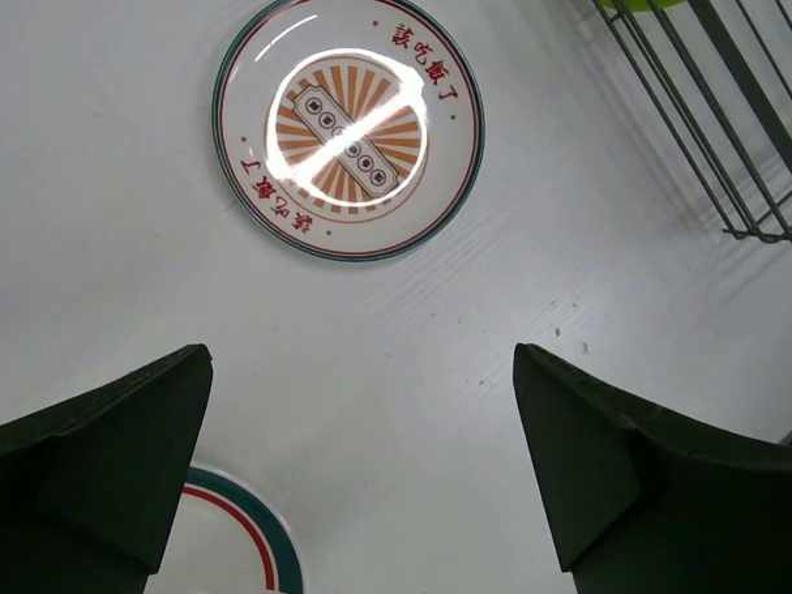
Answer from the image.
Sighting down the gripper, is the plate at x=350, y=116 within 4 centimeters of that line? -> No.
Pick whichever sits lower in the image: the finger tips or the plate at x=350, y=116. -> The finger tips.
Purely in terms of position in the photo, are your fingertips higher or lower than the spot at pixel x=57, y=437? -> Higher.
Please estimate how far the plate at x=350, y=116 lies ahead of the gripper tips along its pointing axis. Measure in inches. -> 9.1 inches.
